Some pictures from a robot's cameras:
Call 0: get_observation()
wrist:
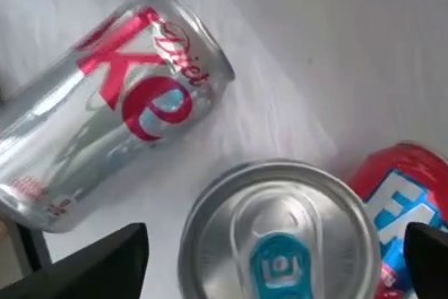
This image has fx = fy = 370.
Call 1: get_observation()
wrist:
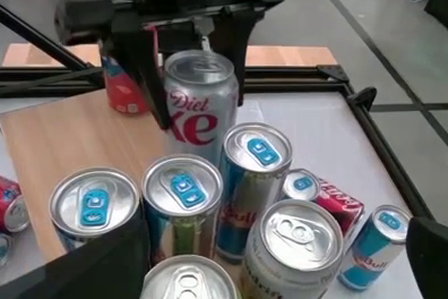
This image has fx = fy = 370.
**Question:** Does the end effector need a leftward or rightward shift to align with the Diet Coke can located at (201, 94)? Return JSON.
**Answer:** {"answer": "left"}

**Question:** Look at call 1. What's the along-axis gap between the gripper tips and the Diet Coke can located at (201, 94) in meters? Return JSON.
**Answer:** {"answer_m": 0.183}

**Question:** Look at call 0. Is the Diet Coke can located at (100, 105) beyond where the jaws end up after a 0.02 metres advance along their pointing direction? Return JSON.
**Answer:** {"answer": true}

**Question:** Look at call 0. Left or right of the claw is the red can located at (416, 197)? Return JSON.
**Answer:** {"answer": "right"}

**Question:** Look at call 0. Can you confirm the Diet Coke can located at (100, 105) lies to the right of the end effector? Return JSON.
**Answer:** {"answer": false}

